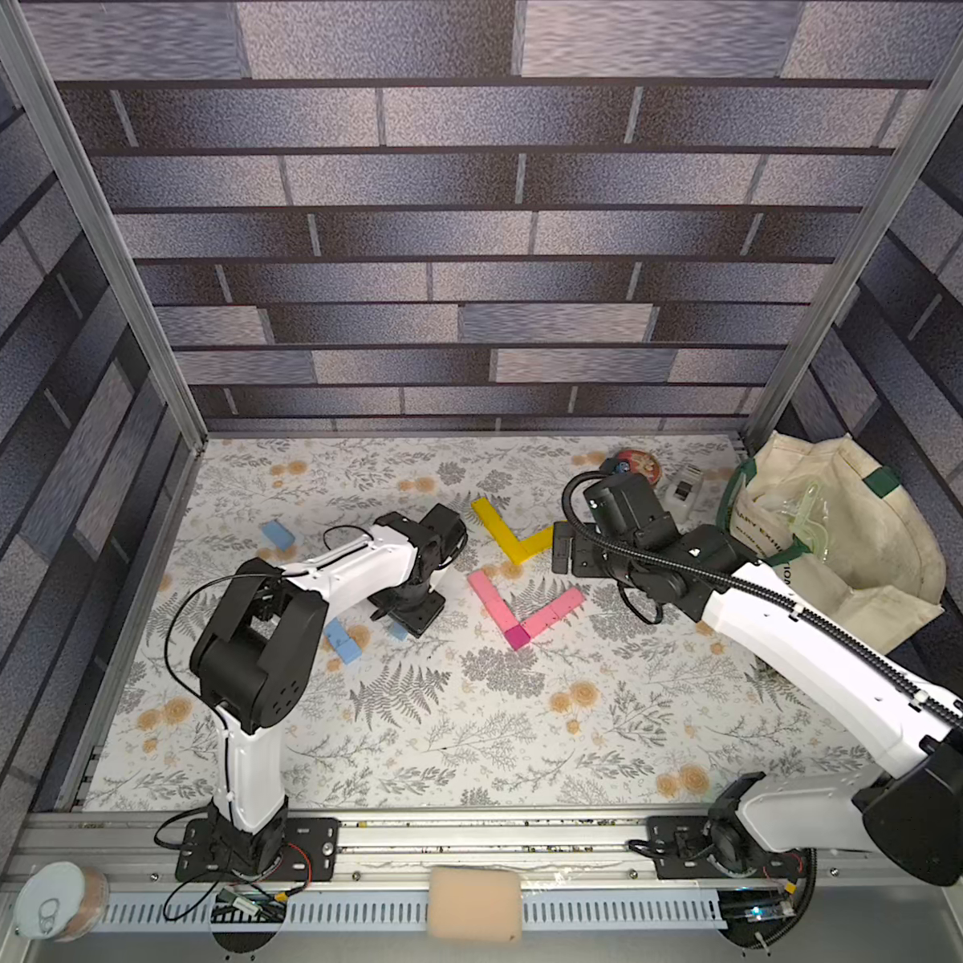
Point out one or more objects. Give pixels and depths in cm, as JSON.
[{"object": "pink block five", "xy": [485, 589], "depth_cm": 100.2}, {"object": "pink block three", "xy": [500, 609], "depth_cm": 97.2}, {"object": "pink block one", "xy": [564, 604], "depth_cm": 98.3}, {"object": "magenta small cube", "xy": [518, 635], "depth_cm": 94.3}, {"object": "pink block two", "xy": [541, 620], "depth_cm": 95.9}, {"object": "cream tote bag", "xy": [822, 513], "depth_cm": 96.5}]
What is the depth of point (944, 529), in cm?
79.0
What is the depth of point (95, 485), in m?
0.922
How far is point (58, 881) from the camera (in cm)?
68.5
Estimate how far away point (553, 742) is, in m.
0.846
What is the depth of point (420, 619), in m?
0.845
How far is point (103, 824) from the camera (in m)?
0.790
